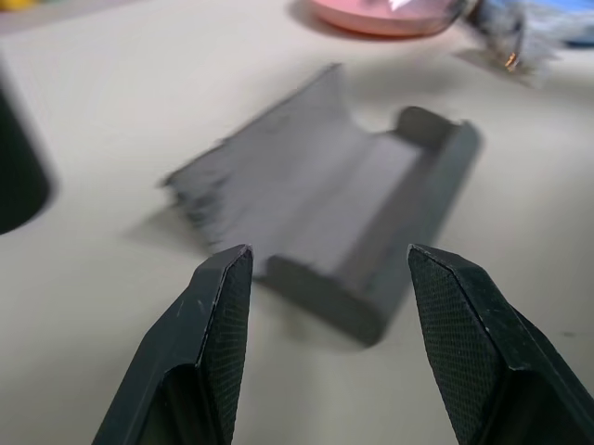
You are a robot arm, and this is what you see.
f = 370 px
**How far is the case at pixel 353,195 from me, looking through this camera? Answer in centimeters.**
21.5

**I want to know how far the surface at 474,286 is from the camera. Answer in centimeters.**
7.4

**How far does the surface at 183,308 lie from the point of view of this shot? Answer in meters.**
0.070

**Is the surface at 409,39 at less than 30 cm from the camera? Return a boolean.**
false

